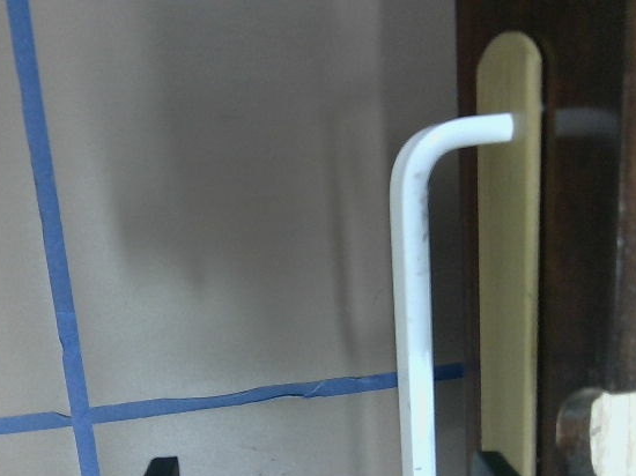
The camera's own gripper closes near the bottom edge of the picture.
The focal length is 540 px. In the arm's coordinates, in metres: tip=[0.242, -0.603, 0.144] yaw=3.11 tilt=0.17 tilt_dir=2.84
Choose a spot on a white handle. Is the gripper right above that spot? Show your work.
White handle: at (415, 161)
Spot straight below the gripper: (263, 340)
Gap right in the image ~ 0.024 m
Gap up in the image ~ 0.091 m
Image right, in the arm's axes = (cos(yaw), sin(yaw)) = (cos(3.11), sin(3.11)) = (-1.000, 0.032)
Image up, in the arm's axes = (-sin(yaw), cos(yaw)) = (-0.032, -1.000)
Move = gap right * image right + gap up * image up = 0.024 * (-1.000, 0.032) + 0.091 * (-0.032, -1.000) = (-0.027, -0.090) m
Target = tip + move = (0.242, -0.603) + (-0.027, -0.090) = (0.215, -0.693) m
Distance to move = sqrt((-0.027)**2 + (-0.090)**2) = 0.094 m
Lined up (within 0.02 m)? 0.094 >= 0.02, so no
